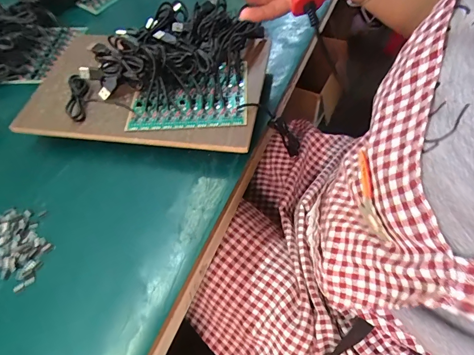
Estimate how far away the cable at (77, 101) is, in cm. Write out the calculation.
Edge pixels: (79, 75), (75, 122)
True size ≈ 5.8 cm
Size in the image = sqrt((79 - 75)^2 + (122 - 75)^2) = 47 px
Focal length ≈ 340 px
Depth = focal length * true size / size in the image = 340 * 5.8 / 47 = 42.0 cm
